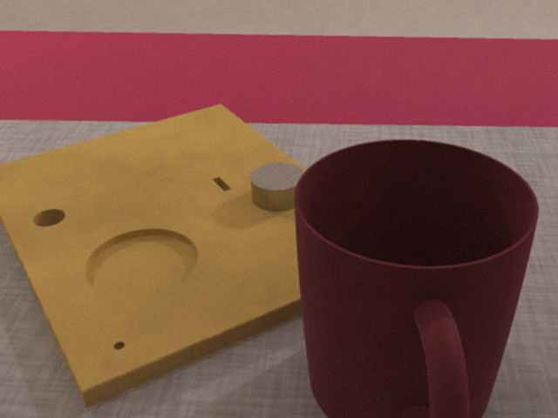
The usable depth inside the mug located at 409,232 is 0.073 meters.
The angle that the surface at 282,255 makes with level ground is 0°.
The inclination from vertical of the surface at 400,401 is 3°.
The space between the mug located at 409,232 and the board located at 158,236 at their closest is 0.015 meters.
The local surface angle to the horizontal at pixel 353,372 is 87°.
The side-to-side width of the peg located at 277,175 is 0.027 meters.
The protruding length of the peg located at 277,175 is 0.013 meters.
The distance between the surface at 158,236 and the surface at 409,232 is 0.130 meters.
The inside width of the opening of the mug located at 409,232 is 0.073 meters.
